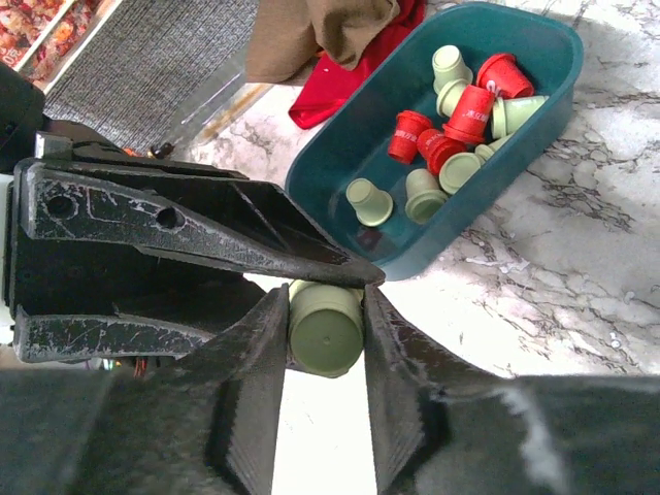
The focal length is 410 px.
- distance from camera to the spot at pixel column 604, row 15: 346 millimeters.
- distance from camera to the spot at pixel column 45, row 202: 122 millimeters.
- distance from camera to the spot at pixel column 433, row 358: 83 millimeters.
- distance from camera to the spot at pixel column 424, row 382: 67 millimeters.
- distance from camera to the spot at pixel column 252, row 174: 528 millimeters.
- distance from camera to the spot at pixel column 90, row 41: 476 millimeters.
